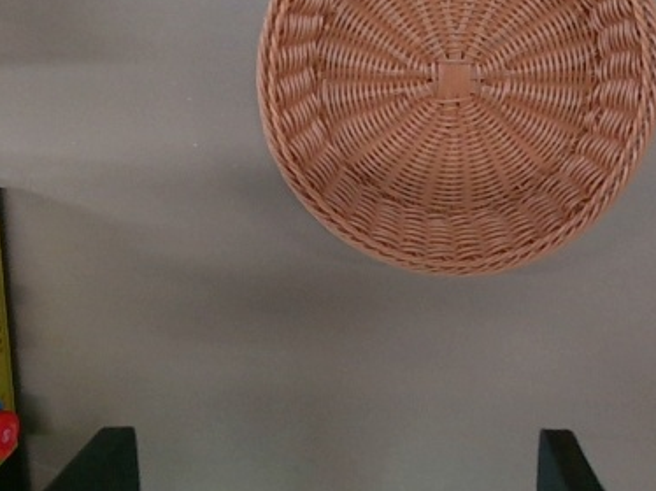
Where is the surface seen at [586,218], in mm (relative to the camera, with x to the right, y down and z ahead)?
(198, -21, 503)

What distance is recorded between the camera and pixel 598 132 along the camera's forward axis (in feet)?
1.664

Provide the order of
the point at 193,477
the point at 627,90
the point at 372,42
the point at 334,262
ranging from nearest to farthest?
the point at 627,90, the point at 372,42, the point at 334,262, the point at 193,477

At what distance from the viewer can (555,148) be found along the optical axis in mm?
529

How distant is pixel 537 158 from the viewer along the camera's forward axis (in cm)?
53.5

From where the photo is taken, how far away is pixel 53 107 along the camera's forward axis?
23.15 inches

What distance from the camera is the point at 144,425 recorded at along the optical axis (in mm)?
677

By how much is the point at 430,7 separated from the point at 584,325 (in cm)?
30.4

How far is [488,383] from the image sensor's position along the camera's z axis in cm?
61.6

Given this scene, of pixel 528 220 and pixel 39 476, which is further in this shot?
pixel 39 476

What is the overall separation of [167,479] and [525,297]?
1.289 feet

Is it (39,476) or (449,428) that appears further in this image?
(39,476)

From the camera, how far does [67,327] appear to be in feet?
2.146

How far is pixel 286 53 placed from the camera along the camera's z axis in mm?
507

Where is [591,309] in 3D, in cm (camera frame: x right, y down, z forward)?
(23.2, 5.6, 58.0)

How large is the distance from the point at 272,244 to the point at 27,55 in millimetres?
253

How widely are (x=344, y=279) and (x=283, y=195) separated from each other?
9.1 centimetres

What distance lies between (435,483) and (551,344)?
7.11 inches

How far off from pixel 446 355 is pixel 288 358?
14.4cm

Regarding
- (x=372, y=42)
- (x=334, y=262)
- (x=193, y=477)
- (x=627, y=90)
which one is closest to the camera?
(x=627, y=90)

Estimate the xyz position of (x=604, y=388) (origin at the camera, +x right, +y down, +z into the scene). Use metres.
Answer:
(0.252, 0.131, 0.603)

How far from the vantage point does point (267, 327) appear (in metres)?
0.628

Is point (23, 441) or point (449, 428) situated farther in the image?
point (23, 441)
